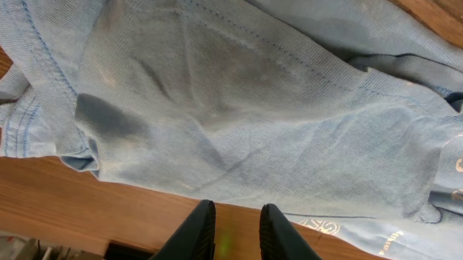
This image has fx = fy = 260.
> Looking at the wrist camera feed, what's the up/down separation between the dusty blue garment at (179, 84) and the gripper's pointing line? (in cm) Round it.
3 cm up.
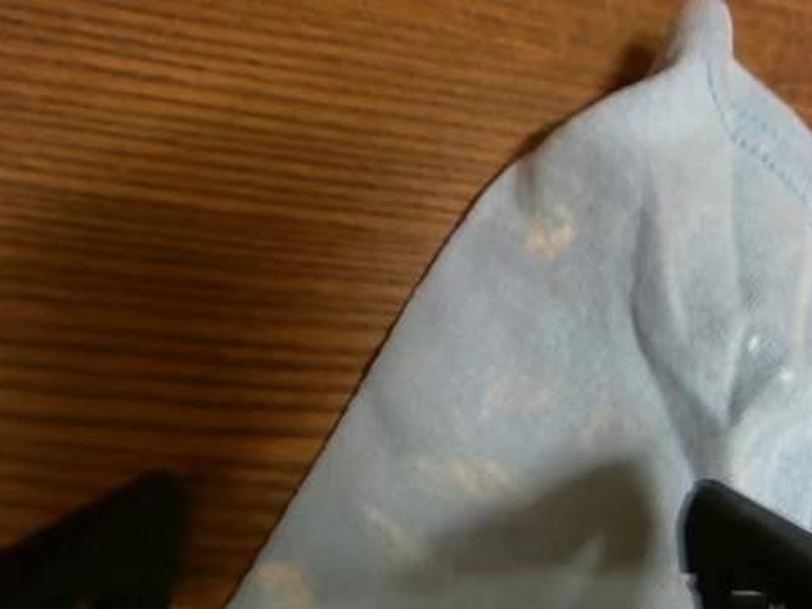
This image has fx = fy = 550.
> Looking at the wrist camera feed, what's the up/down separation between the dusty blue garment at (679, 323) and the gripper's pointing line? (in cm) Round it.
2 cm up.
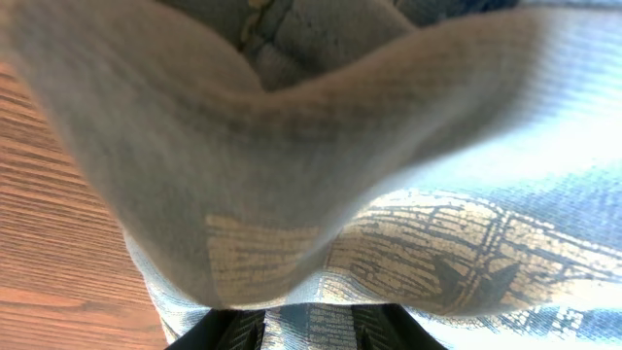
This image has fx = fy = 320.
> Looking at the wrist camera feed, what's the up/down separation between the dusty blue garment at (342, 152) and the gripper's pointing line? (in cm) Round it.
5 cm up.
